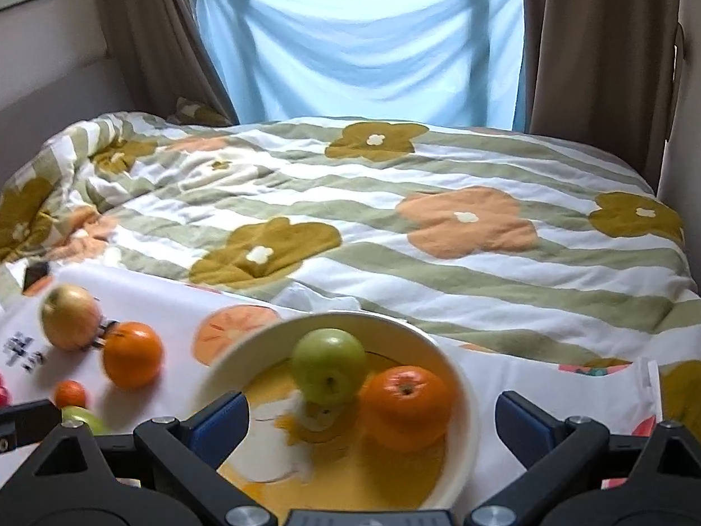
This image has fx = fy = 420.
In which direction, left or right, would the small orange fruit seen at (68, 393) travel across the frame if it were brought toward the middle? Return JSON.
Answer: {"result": "right"}
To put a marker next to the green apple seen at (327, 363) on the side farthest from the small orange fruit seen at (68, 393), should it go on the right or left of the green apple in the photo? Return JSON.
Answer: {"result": "right"}
